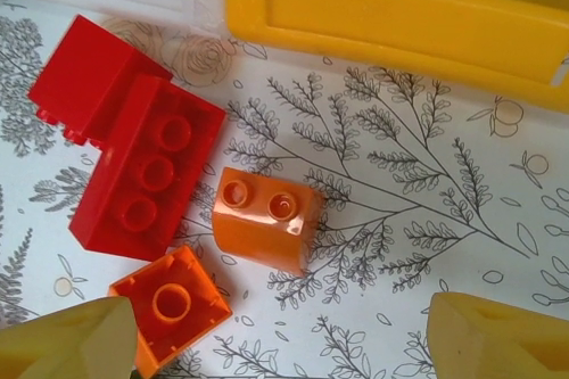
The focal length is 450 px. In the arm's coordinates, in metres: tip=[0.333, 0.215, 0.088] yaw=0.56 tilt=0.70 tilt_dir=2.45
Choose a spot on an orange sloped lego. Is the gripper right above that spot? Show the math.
Orange sloped lego: at (264, 216)
Where the gripper would land: (330, 285)
Error right in the picture ≈ -0.016 m
Error up in the picture ≈ 0.023 m
Picture right, in the arm's axes = (cos(yaw), sin(yaw)) = (cos(0.56), sin(0.56)) = (0.847, 0.531)
Picture up, in the arm's axes = (-sin(yaw), cos(yaw)) = (-0.531, 0.847)
Move = error right × picture right + error up × picture up = -0.016 × (0.847, 0.531) + 0.023 × (-0.531, 0.847) = (-0.026, 0.011) m
Target = tip + move = (0.333, 0.215) + (-0.026, 0.011) = (0.307, 0.226) m
Distance to move = √((-0.026)² + 0.011²) = 0.028 m
Lined up (within 0.02 m)? 0.028 ≥ 0.02, so no
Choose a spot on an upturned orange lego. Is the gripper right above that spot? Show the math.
Upturned orange lego: at (173, 306)
Where the gripper would land: (330, 285)
Error right in the picture ≈ -0.054 m
Error up in the picture ≈ -0.006 m
Picture right, in the arm's axes = (cos(yaw), sin(yaw)) = (cos(0.56), sin(0.56)) = (0.847, 0.531)
Picture up, in the arm's axes = (-sin(yaw), cos(yaw)) = (-0.531, 0.847)
Move = error right × picture right + error up × picture up = -0.054 × (0.847, 0.531) + (-0.006) × (-0.531, 0.847) = (-0.043, -0.034) m
Target = tip + move = (0.333, 0.215) + (-0.043, -0.034) = (0.290, 0.181) m
Distance to move = √((-0.043)² + (-0.034)²) = 0.055 m
Lined up (within 0.02 m)? 0.055 ≥ 0.02, so no
